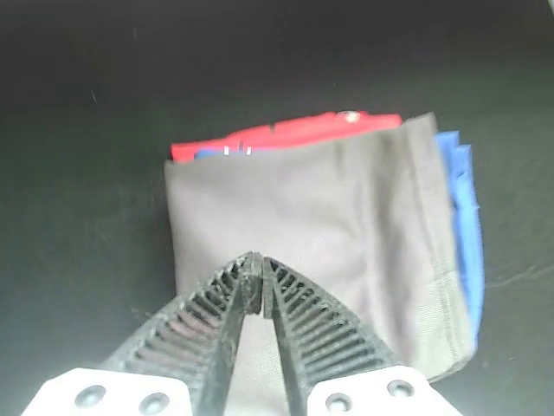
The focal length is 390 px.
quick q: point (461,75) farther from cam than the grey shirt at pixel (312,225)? Yes
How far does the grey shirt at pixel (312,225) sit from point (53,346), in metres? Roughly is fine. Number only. 0.19
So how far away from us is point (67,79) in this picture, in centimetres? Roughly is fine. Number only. 31
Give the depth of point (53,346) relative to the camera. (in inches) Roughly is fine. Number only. 10
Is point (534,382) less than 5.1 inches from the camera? No
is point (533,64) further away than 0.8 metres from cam No
